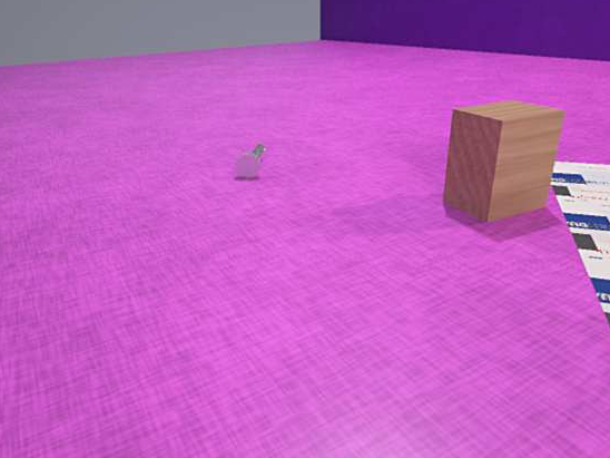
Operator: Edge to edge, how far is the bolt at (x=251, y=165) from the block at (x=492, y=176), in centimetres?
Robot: 13.4
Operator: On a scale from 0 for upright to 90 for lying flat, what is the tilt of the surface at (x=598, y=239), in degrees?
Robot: 90
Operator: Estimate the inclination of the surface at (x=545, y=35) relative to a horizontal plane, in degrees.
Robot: 90
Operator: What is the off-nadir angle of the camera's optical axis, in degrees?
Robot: 64
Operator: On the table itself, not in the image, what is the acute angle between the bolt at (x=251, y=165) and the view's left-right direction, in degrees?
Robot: 83
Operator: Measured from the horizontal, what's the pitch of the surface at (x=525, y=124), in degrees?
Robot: 90
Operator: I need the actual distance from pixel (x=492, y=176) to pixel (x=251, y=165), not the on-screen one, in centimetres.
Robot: 17.1
